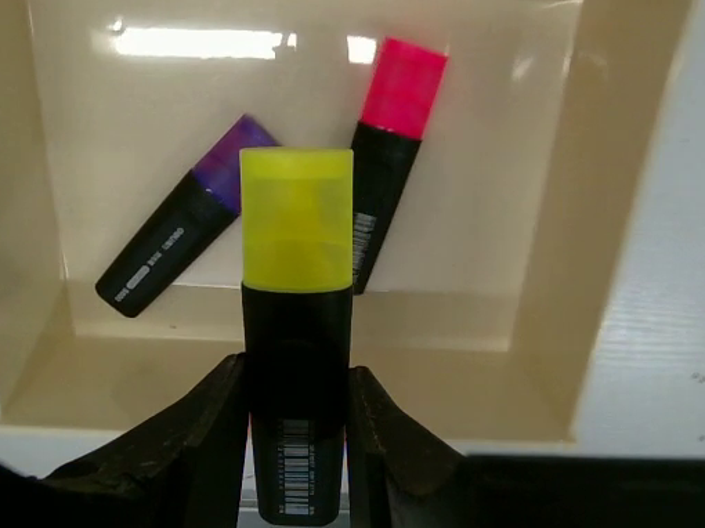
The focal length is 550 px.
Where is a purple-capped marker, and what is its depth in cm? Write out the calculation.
Location: (184, 234)
Edge pixels: (110, 304), (270, 133)
Apparent span = √((270 − 110)² + (304 − 133)²) = 234 px
Real span ≈ 10.4 cm
Depth = focal length × real span ÷ apparent span = 550 × 10.4 ÷ 234 = 24.4 cm
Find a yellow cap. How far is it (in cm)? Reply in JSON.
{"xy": [296, 224], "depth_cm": 11.8}
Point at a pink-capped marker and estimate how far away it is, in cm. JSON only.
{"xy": [389, 155], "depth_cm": 21.7}
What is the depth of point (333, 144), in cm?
23.1
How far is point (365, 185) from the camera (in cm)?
22.3
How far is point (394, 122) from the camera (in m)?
0.211
